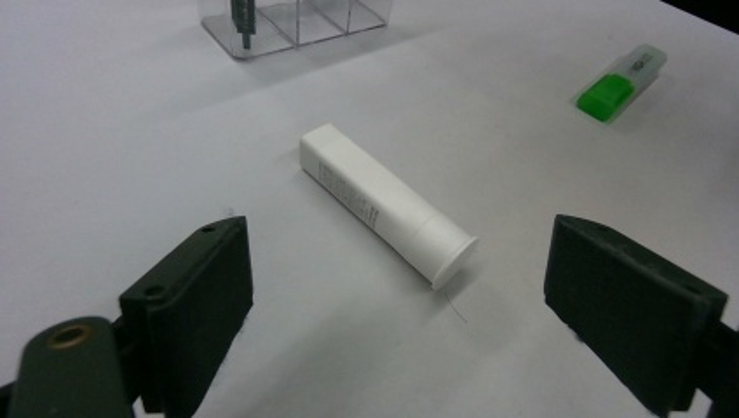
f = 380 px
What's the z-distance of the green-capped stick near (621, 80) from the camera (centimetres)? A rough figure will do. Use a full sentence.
In camera coordinates, the green-capped stick near (621, 80) has a depth of 26 centimetres.
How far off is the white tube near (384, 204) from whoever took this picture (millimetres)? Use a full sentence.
Looking through the camera, the white tube near (384, 204) is about 152 millimetres away.
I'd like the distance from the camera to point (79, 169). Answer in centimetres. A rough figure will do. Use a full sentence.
In this image, the depth of point (79, 169) is roughly 16 centimetres.
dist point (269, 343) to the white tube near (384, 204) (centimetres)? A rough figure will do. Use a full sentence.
In the real scene, point (269, 343) and the white tube near (384, 204) are separated by 7 centimetres, point to point.
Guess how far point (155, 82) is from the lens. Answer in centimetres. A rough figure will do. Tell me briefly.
In camera coordinates, point (155, 82) has a depth of 21 centimetres.
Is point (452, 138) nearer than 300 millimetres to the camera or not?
yes
